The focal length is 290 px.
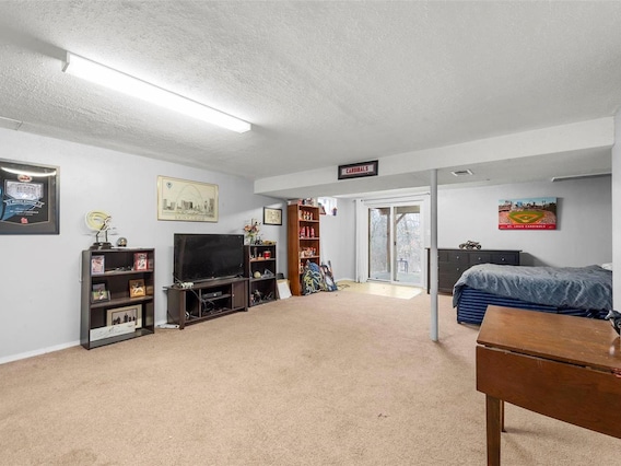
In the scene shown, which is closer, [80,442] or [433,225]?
[80,442]

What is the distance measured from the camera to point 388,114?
2.60m

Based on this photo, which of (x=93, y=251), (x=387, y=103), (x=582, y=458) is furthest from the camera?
(x=93, y=251)

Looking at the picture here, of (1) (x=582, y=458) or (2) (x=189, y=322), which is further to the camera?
(2) (x=189, y=322)

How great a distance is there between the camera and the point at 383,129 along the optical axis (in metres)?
2.97

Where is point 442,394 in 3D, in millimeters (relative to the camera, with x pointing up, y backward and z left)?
(-1273, -2289, -1041)

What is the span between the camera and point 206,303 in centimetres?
454

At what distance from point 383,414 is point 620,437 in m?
1.24

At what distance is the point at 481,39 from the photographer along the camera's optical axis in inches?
62.4

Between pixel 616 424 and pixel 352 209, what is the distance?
7.17 m

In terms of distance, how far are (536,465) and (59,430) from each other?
2856 millimetres

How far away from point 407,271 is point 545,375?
20.5 feet

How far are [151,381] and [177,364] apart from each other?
0.34m

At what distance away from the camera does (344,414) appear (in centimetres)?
205

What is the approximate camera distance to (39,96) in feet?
7.55

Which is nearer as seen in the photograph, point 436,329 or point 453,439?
point 453,439

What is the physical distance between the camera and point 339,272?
7926 mm

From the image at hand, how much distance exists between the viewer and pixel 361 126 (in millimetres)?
2889

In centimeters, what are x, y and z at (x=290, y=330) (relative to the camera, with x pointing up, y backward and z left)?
(-128, -383, 26)

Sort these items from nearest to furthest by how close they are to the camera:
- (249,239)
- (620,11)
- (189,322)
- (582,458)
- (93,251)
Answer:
(620,11) → (582,458) → (93,251) → (189,322) → (249,239)

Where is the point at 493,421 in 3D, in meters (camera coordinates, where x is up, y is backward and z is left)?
(-0.94, -1.44, -0.91)

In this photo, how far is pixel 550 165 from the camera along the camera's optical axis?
3.52 meters

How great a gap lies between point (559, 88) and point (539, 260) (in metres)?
4.64
